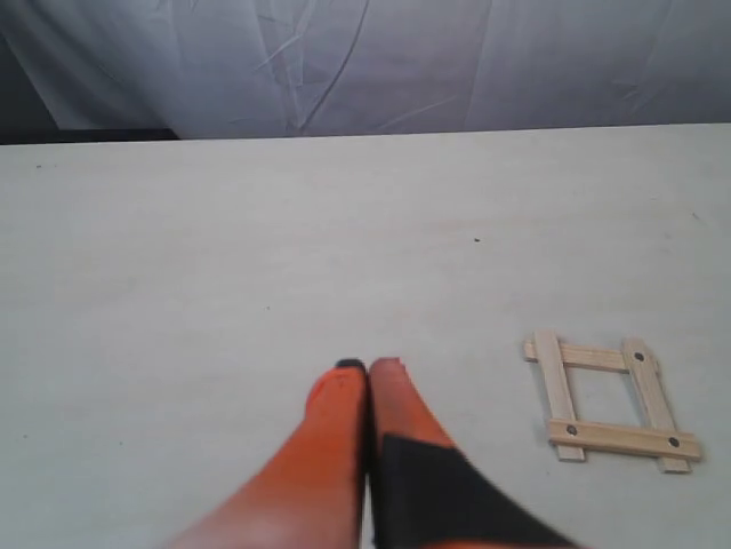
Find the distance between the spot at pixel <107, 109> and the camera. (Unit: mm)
902 mm
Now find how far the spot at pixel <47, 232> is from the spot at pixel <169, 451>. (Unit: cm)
26.6 cm
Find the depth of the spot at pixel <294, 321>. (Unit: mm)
484 mm
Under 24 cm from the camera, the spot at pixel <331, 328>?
no
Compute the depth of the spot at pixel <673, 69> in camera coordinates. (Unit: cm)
82.6 cm
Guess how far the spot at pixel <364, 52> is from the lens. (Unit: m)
0.755 m
